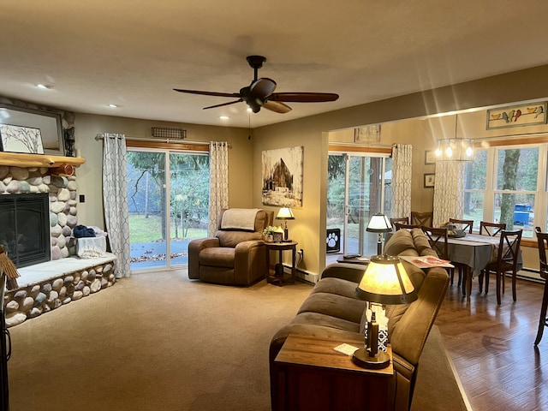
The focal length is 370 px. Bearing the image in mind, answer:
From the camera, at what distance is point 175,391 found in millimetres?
2760

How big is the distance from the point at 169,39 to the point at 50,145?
3452 mm

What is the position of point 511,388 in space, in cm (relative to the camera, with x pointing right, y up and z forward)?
(182, -140, 283)

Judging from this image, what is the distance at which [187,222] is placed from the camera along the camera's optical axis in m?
6.62

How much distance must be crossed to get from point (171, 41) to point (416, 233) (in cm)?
288

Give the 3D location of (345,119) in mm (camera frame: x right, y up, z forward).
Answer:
(956, 1151, 4941)

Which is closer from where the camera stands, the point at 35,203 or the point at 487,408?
the point at 487,408

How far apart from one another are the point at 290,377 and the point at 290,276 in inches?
159

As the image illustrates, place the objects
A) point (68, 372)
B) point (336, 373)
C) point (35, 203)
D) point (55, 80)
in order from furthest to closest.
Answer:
1. point (35, 203)
2. point (55, 80)
3. point (68, 372)
4. point (336, 373)

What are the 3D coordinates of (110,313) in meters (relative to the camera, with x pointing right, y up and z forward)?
(-1.92, -1.27, 4.35)

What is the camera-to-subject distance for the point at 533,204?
6047 mm

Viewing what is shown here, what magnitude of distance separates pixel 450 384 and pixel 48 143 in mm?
5454

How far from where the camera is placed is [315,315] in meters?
2.79

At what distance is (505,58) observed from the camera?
2924 millimetres

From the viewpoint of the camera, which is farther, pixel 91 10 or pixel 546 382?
pixel 546 382

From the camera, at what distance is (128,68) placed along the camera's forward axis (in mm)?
3301

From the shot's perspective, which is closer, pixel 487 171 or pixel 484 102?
pixel 484 102

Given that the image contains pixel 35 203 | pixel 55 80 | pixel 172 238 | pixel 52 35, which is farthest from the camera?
pixel 172 238

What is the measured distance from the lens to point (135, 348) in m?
3.47

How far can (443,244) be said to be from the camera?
492 centimetres

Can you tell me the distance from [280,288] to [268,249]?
24.5 inches

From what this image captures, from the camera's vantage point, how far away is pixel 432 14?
215 centimetres

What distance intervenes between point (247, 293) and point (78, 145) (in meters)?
3.38
